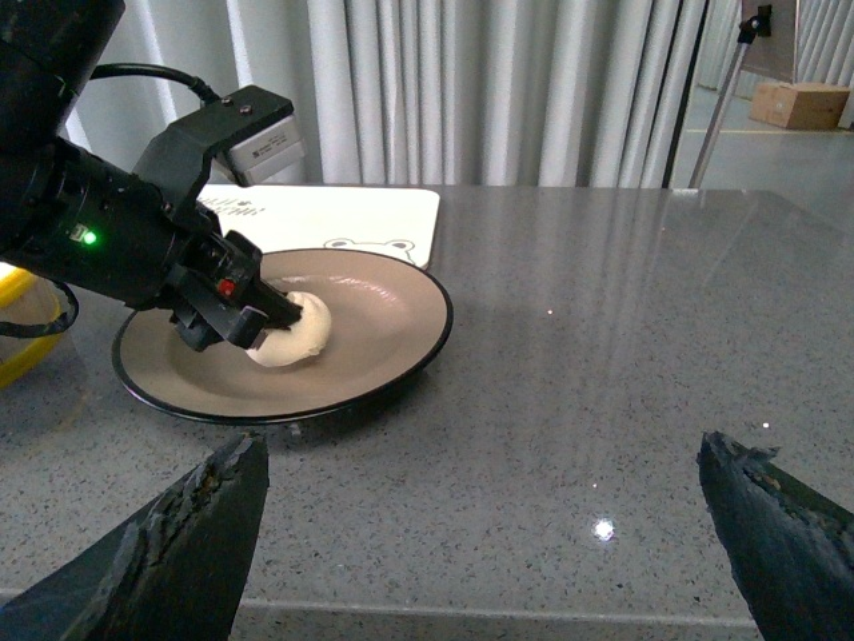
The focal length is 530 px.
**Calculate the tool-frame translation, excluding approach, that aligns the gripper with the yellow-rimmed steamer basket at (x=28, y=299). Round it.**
Left: 12 in; down: 4 in.

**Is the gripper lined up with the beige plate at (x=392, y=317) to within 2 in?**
No.

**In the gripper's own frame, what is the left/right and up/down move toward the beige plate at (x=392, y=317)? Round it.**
Left: 1 in; down: 5 in.

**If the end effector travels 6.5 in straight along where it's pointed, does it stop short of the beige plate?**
Yes.

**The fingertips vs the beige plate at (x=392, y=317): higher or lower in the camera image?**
Lower.

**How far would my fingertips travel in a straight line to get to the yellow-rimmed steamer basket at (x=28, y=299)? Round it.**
17 in.

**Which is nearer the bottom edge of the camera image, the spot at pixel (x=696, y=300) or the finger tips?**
The finger tips.

